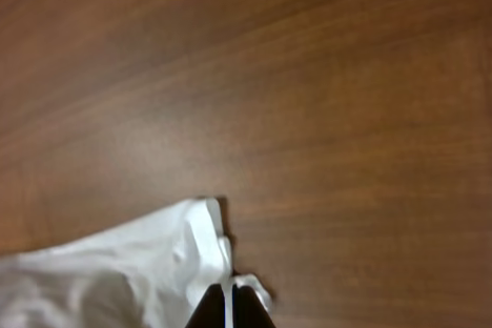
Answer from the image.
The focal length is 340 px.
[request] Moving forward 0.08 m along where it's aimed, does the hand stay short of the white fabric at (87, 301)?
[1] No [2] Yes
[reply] 2
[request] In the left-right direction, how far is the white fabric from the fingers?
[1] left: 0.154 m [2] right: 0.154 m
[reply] 1
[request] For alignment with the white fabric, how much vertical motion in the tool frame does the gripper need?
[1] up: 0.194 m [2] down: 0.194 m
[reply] 2
